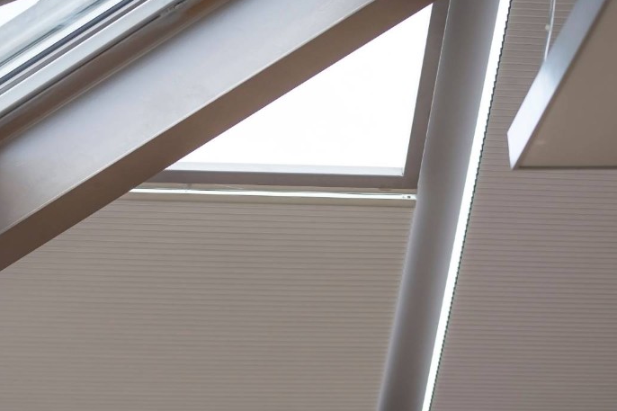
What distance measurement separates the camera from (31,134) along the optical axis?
189 inches

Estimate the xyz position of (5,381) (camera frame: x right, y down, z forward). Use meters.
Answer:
(-1.80, 1.05, 6.66)

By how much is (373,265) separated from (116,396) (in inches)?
69.6

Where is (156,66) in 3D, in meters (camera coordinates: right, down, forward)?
(-0.64, -0.58, 4.73)

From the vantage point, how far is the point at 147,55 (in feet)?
15.7

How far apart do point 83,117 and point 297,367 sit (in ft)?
9.06

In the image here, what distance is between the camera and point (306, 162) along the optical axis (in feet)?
20.7

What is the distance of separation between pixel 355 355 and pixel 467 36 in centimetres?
216

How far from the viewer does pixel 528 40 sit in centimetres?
592

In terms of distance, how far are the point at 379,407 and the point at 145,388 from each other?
1.49 meters

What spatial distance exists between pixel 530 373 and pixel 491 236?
1120 millimetres

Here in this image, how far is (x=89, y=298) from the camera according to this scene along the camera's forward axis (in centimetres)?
646

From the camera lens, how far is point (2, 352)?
21.5 feet

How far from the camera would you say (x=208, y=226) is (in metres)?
6.31

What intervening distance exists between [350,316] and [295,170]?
3.46 ft

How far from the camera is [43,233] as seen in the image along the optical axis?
15.3 feet

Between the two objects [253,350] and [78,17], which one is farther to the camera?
[253,350]

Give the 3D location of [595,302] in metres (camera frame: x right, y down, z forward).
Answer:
(1.72, 0.58, 6.95)

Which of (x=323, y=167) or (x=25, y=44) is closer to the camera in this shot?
(x=25, y=44)

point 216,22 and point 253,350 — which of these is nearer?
point 216,22

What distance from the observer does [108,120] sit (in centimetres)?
467
